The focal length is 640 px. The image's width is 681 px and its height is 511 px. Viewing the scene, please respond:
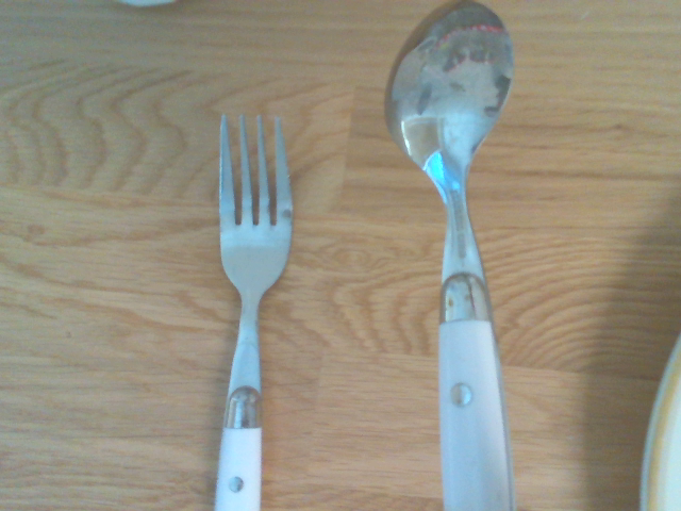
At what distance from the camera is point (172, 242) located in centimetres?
25.1

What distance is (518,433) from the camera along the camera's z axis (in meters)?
0.24

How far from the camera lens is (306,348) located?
24.4cm

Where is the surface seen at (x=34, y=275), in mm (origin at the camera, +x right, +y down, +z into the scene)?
(-119, 10, 251)

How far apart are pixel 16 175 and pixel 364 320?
14.8 centimetres

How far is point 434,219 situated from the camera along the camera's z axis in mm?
249

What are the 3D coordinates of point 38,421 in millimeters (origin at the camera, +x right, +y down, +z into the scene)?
(-114, 65, 245)

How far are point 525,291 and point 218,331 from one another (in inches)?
4.61

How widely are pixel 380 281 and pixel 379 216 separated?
0.03 metres

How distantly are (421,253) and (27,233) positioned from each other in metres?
0.15

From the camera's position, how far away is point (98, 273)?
250mm

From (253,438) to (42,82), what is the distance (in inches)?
6.43

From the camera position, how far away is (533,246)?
24.6cm

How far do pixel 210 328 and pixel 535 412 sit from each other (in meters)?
0.12

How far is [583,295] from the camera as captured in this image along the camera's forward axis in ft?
0.80

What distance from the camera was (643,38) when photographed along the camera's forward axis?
0.834 feet

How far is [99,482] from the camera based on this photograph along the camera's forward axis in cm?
24.1

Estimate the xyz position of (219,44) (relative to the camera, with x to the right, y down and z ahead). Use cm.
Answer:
(-4.9, -8.2, 26.0)
